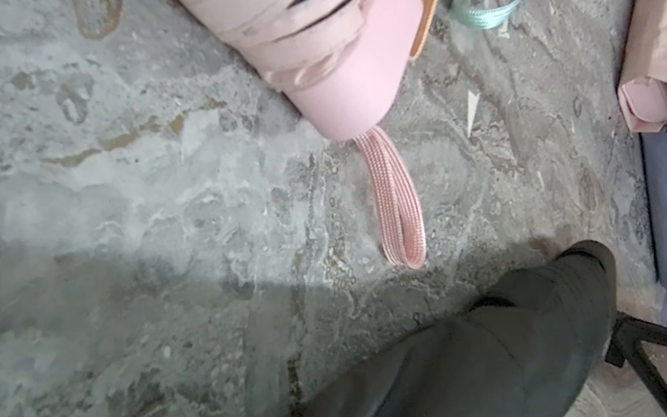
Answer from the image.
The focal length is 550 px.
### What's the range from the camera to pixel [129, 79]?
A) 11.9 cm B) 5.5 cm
A)

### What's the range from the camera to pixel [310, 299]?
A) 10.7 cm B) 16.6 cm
B)

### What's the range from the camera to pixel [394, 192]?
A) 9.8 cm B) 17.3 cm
B)

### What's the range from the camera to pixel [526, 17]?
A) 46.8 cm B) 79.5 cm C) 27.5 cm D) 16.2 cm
C)

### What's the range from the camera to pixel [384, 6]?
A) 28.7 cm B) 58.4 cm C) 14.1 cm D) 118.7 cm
C)

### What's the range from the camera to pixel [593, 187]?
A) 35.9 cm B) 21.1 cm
A)

